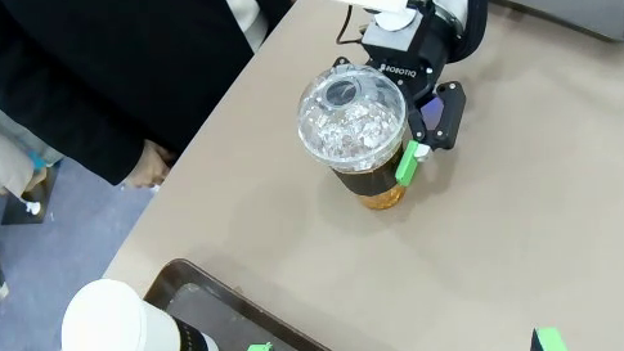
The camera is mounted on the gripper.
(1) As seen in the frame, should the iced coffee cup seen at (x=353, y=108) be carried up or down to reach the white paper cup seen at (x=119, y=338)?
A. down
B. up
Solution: A
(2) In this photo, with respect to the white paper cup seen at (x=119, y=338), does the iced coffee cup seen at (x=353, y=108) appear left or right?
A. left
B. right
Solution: B
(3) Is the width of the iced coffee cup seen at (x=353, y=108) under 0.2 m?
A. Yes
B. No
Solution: A
